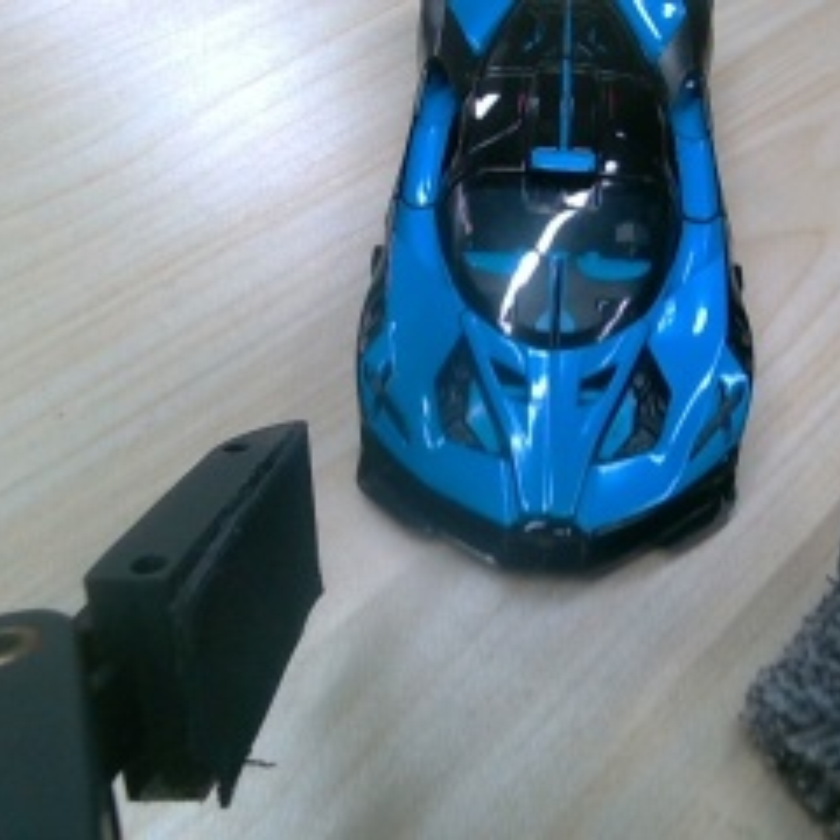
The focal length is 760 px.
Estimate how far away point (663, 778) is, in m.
0.118
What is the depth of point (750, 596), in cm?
13.3
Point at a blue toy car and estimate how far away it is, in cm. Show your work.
Pixel: (551, 365)
Opposite edges: (372, 283), (740, 283)
Span in pixels = 740 - 372 = 368 px
Physical span ~ 6.4 cm
Depth = focal length * physical span / span in pixels = 760 * 6.4 / 368 = 13.2 cm
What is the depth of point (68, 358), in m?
0.155
